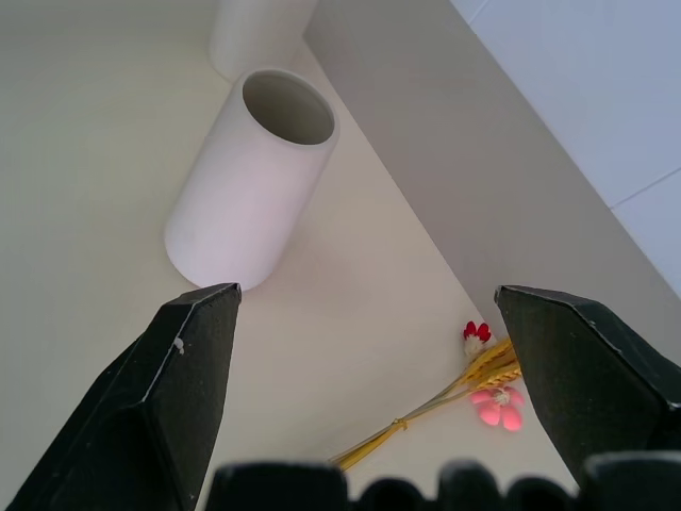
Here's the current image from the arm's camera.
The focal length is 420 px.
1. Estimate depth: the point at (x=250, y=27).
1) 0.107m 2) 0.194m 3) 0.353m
3
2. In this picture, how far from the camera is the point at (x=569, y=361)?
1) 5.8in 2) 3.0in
2
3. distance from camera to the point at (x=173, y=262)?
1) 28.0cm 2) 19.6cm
1
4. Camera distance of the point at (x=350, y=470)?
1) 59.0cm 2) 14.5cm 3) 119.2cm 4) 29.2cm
4
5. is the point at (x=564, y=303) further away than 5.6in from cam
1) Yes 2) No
2
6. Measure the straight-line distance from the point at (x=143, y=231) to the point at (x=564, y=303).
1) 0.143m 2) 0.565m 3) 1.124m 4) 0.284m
4
